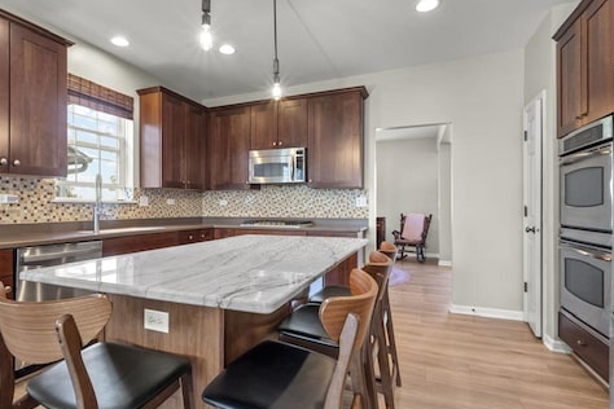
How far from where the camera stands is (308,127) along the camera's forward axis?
4180 mm

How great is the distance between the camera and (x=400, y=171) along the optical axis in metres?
8.06

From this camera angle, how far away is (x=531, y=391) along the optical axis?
228cm

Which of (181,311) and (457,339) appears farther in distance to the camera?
(457,339)

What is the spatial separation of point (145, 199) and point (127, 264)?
282 centimetres

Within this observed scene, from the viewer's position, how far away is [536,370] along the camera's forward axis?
2.56m

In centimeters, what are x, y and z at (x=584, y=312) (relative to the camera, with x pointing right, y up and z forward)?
(169, -67, 237)

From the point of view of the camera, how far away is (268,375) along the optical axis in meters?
1.05

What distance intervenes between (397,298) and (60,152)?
3.82 metres

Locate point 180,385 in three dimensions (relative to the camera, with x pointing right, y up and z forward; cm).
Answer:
(-42, -60, 113)

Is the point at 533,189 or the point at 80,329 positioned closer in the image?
the point at 80,329

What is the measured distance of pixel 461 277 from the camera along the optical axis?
12.7 ft

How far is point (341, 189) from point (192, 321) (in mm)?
3318

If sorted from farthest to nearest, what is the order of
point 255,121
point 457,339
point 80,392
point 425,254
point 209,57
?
point 425,254
point 255,121
point 209,57
point 457,339
point 80,392

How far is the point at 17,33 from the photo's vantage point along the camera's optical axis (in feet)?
7.42

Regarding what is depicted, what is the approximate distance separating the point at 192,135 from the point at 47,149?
1924 mm

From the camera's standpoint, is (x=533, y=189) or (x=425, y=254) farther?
(x=425, y=254)

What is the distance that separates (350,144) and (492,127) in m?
1.41

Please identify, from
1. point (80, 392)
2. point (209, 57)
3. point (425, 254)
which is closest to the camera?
point (80, 392)

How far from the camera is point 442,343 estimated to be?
296 cm

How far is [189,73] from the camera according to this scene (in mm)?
4003

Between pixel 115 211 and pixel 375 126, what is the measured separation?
119 inches

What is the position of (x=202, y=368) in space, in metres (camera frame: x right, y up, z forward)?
(-0.35, -0.55, 1.14)
